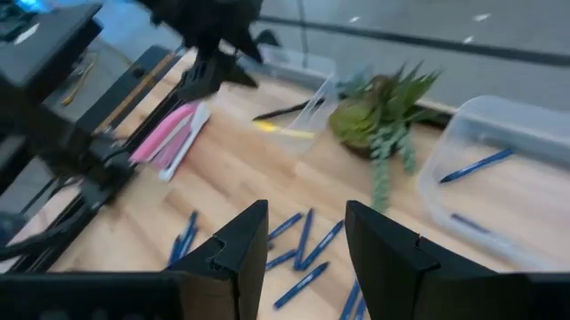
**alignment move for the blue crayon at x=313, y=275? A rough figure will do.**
The offset is 0.03 m right and 0.20 m down.

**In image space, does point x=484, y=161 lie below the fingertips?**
No.

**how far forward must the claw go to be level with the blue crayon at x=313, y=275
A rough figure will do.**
Close to 0.19 m.

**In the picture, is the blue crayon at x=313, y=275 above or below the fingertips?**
In the picture, the blue crayon at x=313, y=275 is below the fingertips.

